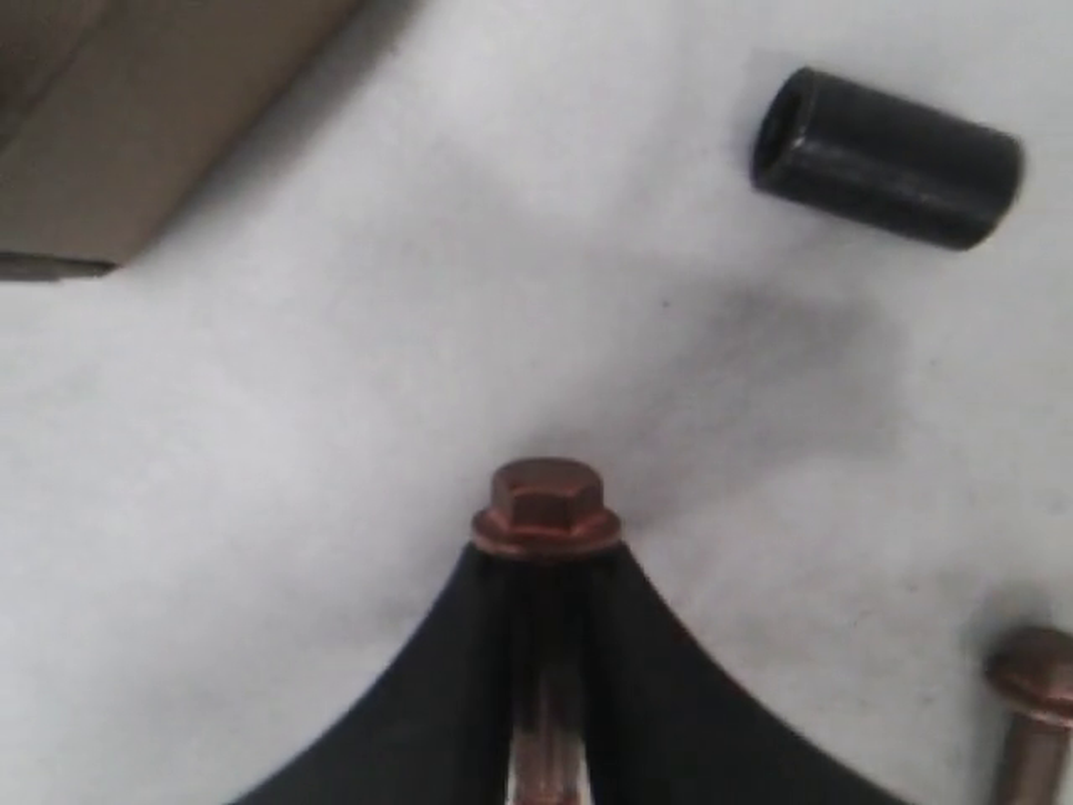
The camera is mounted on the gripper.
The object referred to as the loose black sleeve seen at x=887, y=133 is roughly four centimetres long.
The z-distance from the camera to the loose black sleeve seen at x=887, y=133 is twelve centimetres.
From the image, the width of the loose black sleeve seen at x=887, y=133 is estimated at two centimetres.
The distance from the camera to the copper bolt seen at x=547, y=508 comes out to eleven centimetres.
